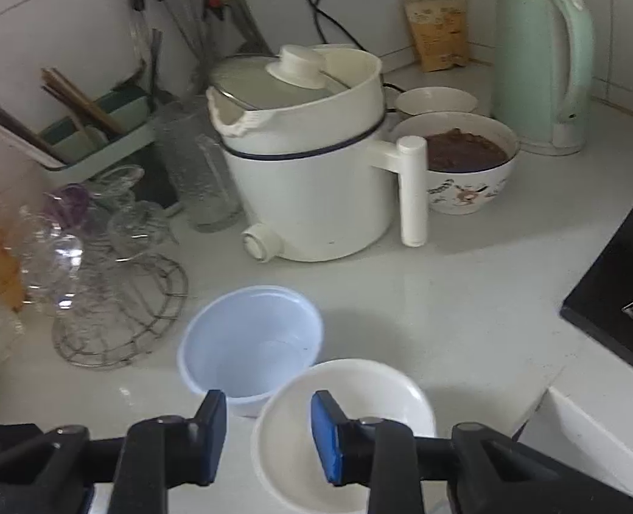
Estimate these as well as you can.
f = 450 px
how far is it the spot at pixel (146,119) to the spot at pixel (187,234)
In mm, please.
166 mm.
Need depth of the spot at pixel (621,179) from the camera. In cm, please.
51.0 cm.
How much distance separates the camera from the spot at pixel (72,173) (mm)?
477 mm.
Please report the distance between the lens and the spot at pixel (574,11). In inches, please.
15.6 in.
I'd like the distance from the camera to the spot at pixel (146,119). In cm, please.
54.6 cm.
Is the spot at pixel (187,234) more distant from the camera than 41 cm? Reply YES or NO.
YES.
